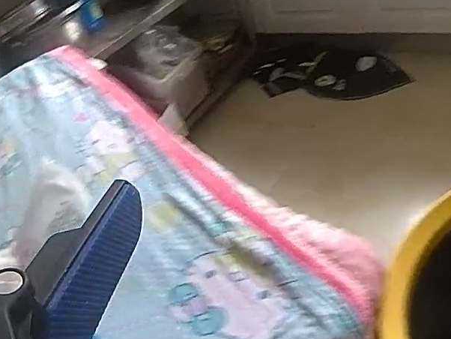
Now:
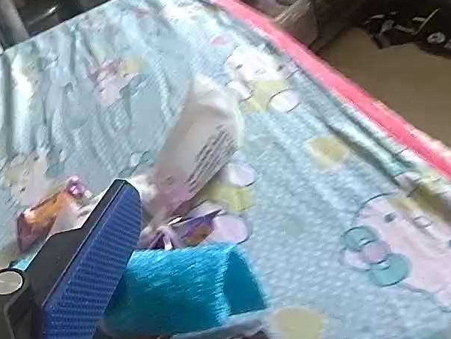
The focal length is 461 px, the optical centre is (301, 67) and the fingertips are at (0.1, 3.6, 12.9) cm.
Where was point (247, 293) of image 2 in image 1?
out of view
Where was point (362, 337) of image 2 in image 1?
out of view
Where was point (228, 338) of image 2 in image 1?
out of view
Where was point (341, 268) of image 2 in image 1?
[168, 320]
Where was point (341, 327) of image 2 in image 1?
out of view
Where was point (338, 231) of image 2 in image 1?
[167, 288]
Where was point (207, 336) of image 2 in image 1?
out of view
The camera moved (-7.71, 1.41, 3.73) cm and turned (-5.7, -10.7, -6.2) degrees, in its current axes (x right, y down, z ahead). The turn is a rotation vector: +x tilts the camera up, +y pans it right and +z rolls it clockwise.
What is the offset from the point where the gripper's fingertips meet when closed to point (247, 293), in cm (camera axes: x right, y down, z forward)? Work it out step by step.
Match in image 1: out of view, so can't triangulate
Estimated depth ≈ 23.4 cm
Right of the camera ≈ -3.0 cm
Down from the camera ≈ 12.6 cm
Offset = (right, down, depth) − fingertips = (-3.0, 12.6, 23.4) − (0.1, 3.6, 12.9) = (-3.1, 9.0, 10.5) cm
Would closing now pinch that exact spot? no
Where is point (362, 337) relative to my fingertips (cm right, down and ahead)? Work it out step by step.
Match in image 1: out of view, so can't triangulate
Estimated depth ≈ 21.4 cm
Right of the camera ≈ 3.3 cm
Down from the camera ≈ 14.4 cm
Offset = (right, down, depth) − fingertips = (3.3, 14.4, 21.4) − (0.1, 3.6, 12.9) = (3.2, 10.8, 8.5) cm
Would closing now pinch that exact spot? no
